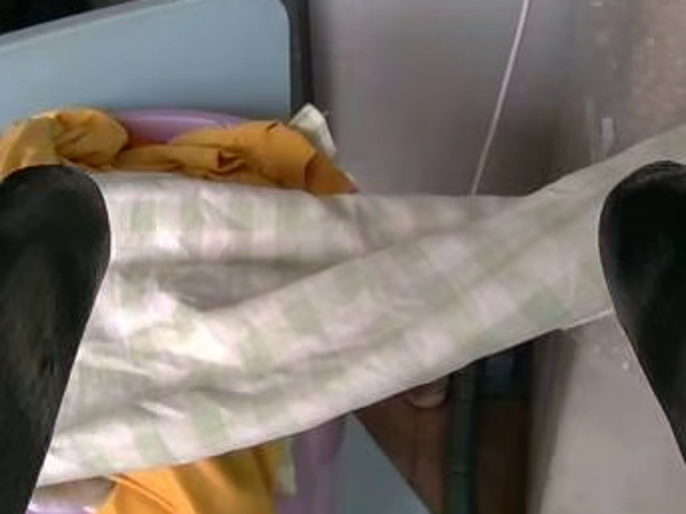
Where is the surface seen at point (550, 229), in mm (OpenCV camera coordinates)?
(79, -11, 315)

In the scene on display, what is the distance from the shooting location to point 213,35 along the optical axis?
627 millimetres

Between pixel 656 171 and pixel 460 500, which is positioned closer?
pixel 656 171

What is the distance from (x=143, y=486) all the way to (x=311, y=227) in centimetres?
13.1

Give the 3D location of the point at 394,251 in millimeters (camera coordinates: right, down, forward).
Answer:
(20, -3, 327)

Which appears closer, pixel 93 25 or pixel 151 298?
pixel 151 298

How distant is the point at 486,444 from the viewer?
105.3 centimetres

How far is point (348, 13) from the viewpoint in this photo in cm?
100.6

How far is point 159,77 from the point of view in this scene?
617 mm

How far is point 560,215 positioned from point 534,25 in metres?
0.726

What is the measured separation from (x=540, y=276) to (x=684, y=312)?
0.226 meters

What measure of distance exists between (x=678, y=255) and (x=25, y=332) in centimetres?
6.7

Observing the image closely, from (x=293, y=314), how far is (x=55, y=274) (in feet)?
0.778

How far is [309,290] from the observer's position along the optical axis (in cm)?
32.4

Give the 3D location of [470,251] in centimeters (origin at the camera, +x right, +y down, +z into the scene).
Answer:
(4.9, -0.3, 31.9)

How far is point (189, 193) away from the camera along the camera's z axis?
0.382 metres

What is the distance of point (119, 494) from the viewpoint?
0.353 meters

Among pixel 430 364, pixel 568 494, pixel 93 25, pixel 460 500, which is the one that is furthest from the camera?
pixel 460 500

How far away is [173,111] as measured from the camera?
58.1cm

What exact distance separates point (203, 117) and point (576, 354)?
31.7 cm

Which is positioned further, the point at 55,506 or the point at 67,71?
the point at 67,71

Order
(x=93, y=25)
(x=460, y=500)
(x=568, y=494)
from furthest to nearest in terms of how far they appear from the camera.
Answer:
1. (x=460, y=500)
2. (x=568, y=494)
3. (x=93, y=25)

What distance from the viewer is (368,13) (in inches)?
39.46
